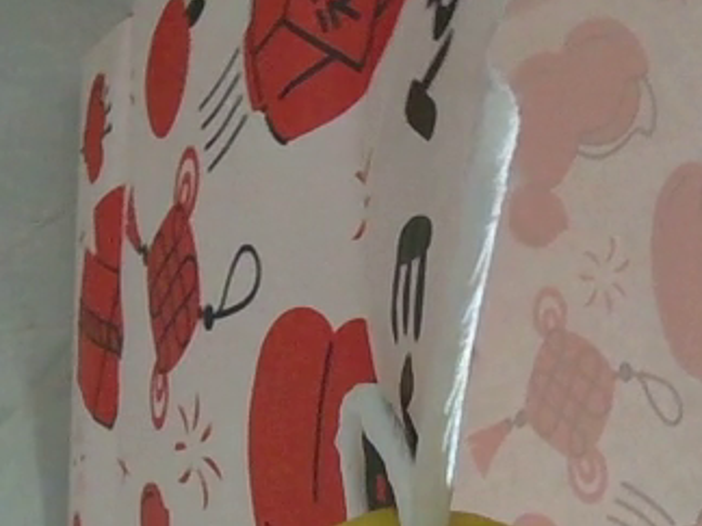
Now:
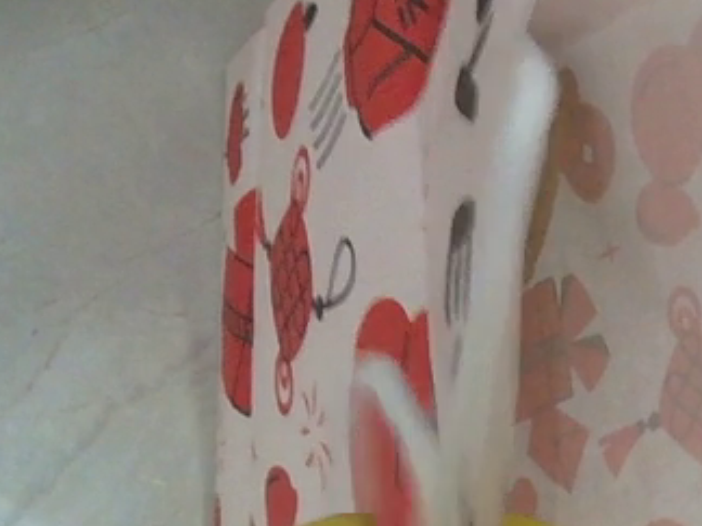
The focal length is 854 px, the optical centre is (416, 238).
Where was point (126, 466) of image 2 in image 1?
[7, 487]
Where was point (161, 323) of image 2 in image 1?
[10, 341]
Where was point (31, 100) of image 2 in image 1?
out of view
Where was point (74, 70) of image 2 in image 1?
out of view
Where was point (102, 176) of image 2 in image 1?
out of view
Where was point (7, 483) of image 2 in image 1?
out of view
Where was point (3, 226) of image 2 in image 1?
out of view
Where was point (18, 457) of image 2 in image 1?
out of view
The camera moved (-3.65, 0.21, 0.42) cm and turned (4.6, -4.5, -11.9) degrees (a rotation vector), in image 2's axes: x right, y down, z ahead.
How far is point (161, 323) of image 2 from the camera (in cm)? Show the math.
Match in image 1: (10, 341)
Lens distortion: small
Without the rotation = (10, 341) rotated by (-4.6, 4.5, 11.9) degrees = (67, 329)
Parallax in x = 67 - 161 = -94 px
Pixels from centre = 67 - 416 = -349 px
Depth = (focal length * move right - pixels from centre * move ahead) / parallax = (854 * (-3.65) - (-349) * 0.42) / (-94) = (-3117.1 - (-146.58)) / (-94) = -2970.52 / (-94) = 31.6 cm
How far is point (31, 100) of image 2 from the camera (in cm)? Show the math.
Match in image 1: out of view, so can't triangulate
Depth ~ 29.4 cm
